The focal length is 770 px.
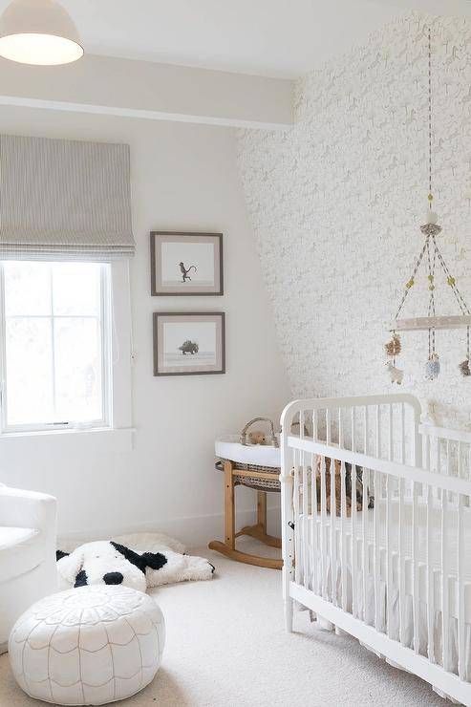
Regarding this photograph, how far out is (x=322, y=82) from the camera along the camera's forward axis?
3.21 m

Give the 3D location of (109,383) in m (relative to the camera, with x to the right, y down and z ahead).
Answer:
(-0.65, 0.16, 3.96)

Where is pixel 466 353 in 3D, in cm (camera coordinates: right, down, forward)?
(86, 0, 285)

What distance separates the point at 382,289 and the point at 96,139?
65.8 inches

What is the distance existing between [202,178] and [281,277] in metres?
0.68

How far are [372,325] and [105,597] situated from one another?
163 centimetres

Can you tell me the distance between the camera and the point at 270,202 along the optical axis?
12.8ft

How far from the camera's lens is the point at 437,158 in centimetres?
265

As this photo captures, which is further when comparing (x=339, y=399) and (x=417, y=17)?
(x=339, y=399)

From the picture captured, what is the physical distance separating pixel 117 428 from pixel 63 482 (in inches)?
14.8

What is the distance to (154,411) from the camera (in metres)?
4.07

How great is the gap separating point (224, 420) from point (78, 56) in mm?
2590

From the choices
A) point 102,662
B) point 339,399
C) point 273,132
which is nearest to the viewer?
point 102,662

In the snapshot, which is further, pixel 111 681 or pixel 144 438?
pixel 144 438

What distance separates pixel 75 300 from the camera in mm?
3916

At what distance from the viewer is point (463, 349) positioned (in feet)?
9.36

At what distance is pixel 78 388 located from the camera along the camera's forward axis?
3.94m

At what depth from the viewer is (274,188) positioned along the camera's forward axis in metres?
3.79

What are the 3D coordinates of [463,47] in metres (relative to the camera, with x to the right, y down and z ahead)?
(0.70, -0.95, 2.37)

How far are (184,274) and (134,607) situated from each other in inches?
77.4

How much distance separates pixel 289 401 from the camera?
14.4ft

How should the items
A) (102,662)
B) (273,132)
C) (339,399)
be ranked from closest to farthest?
(102,662) → (339,399) → (273,132)

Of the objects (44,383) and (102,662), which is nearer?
(102,662)
